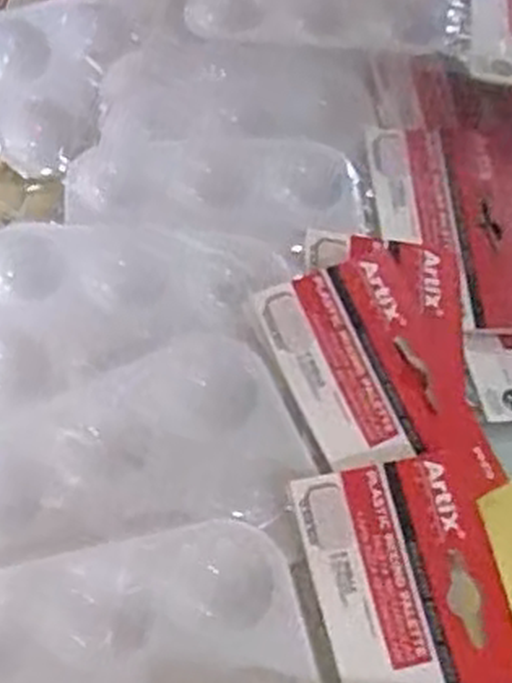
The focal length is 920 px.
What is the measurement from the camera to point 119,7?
46.7 centimetres

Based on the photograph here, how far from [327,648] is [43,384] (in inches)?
5.31

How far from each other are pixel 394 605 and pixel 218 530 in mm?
62

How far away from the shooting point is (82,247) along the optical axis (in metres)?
0.36

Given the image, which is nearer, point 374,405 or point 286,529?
point 286,529

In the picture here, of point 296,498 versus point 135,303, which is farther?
point 135,303

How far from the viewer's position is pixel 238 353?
32.6 centimetres

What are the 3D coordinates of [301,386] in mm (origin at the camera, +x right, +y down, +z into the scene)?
(16, 16, 327)

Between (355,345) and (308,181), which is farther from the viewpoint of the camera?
(308,181)

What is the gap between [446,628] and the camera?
29.6cm

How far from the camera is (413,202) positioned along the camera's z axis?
0.41 meters

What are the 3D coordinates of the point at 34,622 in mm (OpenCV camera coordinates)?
(-70, 88, 277)

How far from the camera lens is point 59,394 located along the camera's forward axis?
1.057 feet

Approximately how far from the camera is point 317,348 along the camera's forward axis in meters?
0.33

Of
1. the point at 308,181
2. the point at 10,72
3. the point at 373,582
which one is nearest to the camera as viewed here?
the point at 373,582

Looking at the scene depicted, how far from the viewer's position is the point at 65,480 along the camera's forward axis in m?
0.30

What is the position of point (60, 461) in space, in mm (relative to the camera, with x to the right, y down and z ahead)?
(-67, 41, 309)

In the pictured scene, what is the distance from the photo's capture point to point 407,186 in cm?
41.0

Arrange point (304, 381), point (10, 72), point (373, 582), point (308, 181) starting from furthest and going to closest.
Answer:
point (10, 72)
point (308, 181)
point (304, 381)
point (373, 582)

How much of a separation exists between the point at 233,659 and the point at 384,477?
0.262 feet

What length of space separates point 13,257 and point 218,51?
5.71 inches

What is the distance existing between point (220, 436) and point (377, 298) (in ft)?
0.27

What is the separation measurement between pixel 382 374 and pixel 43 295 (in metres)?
0.13
